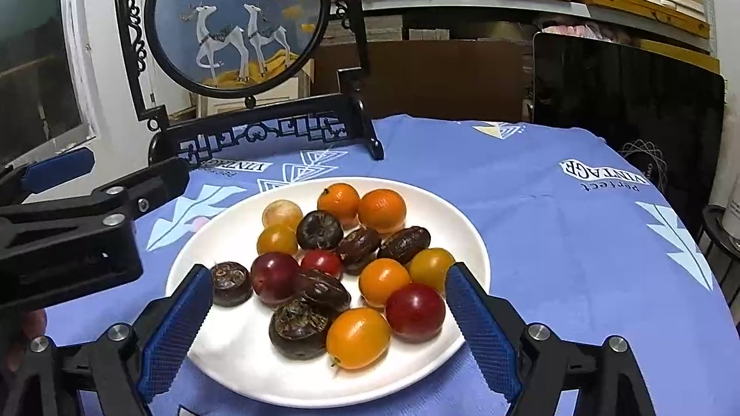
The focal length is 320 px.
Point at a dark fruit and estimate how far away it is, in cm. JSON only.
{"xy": [275, 272], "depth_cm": 21.6}
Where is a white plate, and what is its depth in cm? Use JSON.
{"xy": [232, 348], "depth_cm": 19.2}
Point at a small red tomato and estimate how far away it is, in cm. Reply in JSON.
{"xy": [415, 309], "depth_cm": 17.4}
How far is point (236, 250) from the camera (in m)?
0.292
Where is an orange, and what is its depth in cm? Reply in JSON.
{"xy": [384, 276], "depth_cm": 20.7}
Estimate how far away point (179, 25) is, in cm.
42.3
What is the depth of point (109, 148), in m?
1.143
